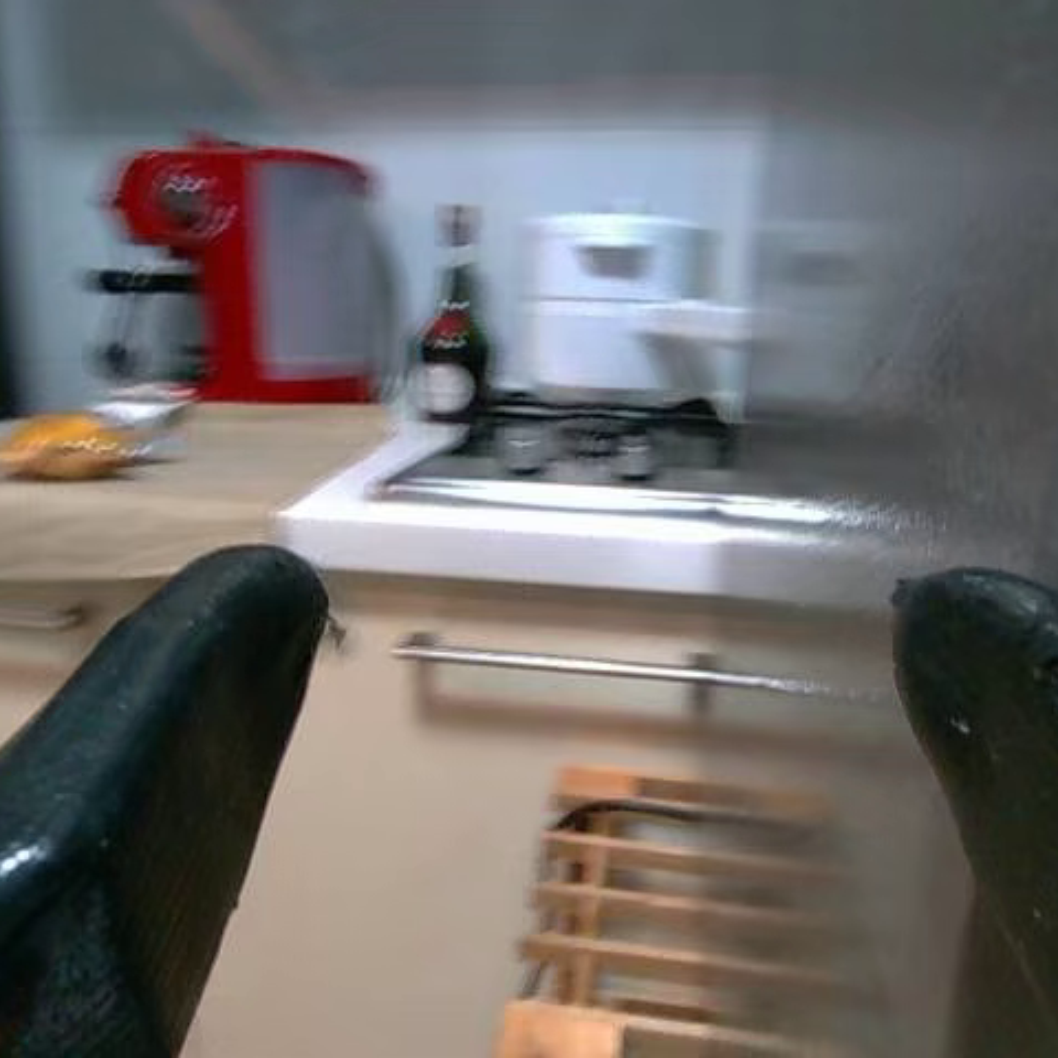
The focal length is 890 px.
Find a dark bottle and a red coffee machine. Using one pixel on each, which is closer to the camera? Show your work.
Dark bottle: pixel (448, 375), depth ~ 97.3 cm
Red coffee machine: pixel (267, 230), depth ~ 87.1 cm
Depths: 87.1 < 97.3
Answer: red coffee machine
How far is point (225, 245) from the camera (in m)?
0.877
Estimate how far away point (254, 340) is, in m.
0.895
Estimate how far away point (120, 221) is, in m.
0.896
